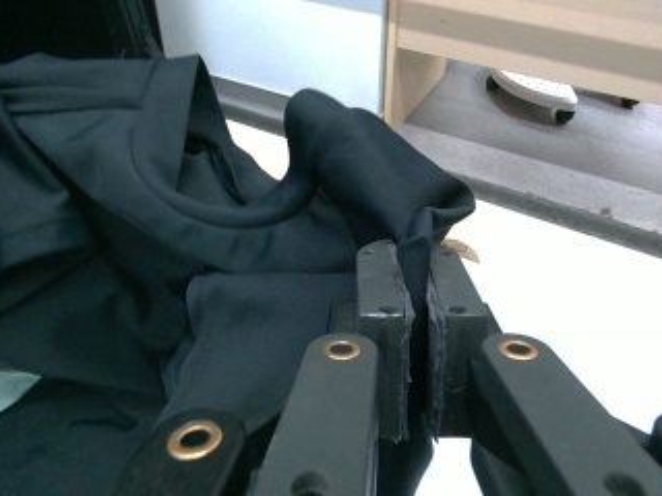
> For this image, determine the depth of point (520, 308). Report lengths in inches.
About 11.5 inches
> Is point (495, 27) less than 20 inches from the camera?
Nope
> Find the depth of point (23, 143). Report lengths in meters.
About 0.187 meters
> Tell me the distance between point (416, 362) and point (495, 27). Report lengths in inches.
About 51.8 inches
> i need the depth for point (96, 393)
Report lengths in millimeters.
About 249 millimeters
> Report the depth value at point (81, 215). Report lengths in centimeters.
About 19.8 centimeters
